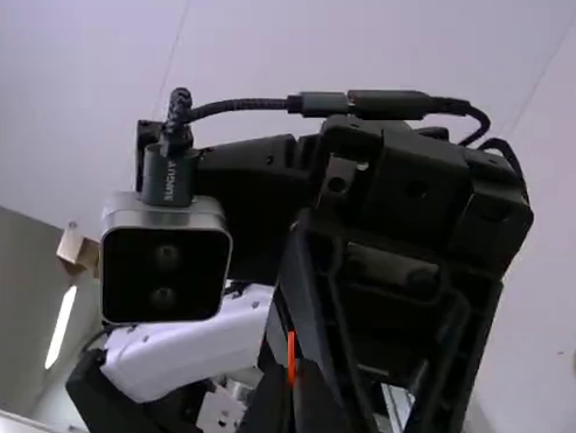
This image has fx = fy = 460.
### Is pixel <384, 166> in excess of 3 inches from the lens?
Yes

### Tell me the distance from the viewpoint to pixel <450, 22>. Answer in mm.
I'd estimate 764 millimeters.

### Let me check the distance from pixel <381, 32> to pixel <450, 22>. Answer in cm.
Approximately 11.6 centimeters.

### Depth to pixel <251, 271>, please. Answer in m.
Roughly 0.183 meters.

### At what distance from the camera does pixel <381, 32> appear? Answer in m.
Around 0.769 meters.

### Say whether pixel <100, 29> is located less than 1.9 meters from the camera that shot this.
Yes

